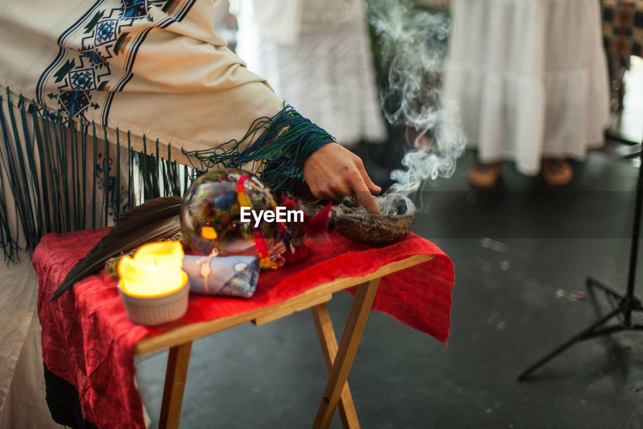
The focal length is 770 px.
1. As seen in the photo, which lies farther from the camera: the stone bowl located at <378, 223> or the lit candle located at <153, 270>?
the stone bowl
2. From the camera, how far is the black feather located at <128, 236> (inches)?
40.2in
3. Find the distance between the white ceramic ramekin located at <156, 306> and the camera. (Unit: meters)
0.856m
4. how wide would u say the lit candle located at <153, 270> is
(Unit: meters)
0.077m
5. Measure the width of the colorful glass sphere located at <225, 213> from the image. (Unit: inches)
4.8in
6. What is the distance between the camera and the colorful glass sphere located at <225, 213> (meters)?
0.943m
